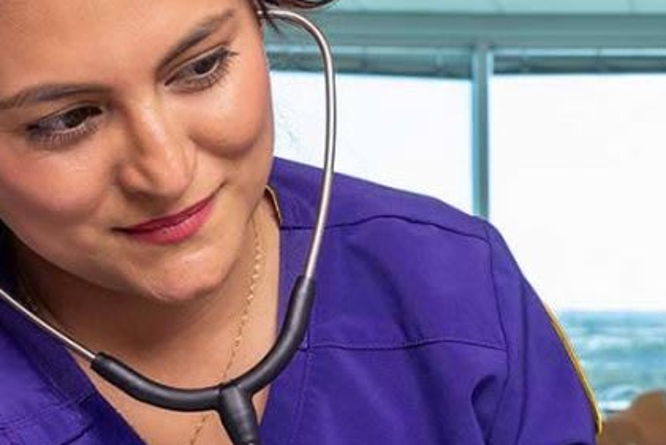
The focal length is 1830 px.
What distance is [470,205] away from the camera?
30.8 feet

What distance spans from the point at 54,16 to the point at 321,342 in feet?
0.92

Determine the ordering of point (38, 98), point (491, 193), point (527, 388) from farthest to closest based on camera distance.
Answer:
point (491, 193) > point (527, 388) > point (38, 98)

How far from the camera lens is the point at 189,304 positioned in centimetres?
109

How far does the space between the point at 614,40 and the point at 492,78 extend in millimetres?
657

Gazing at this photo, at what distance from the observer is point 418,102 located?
9.55m

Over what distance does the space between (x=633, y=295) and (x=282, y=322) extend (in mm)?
8629

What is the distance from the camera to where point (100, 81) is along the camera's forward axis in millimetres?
917

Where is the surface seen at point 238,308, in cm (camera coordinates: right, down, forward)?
(-6, 5, 112)

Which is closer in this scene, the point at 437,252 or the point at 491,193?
the point at 437,252

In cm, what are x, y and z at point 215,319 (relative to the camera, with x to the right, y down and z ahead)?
(-7, 6, 112)

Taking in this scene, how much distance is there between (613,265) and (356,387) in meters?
8.54

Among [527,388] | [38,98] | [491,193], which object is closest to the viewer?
[38,98]

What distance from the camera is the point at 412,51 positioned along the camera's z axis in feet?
31.2

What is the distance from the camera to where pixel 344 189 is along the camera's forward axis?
45.9 inches

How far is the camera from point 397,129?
9510 mm

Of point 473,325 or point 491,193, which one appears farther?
point 491,193

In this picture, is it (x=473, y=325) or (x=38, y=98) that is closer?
(x=38, y=98)

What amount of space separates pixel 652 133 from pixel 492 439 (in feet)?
28.1

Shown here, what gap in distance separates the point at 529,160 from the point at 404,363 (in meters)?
8.45

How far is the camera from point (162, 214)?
96 centimetres

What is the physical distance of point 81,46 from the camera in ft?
3.01

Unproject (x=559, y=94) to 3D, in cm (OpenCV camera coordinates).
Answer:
(118, -67, 958)
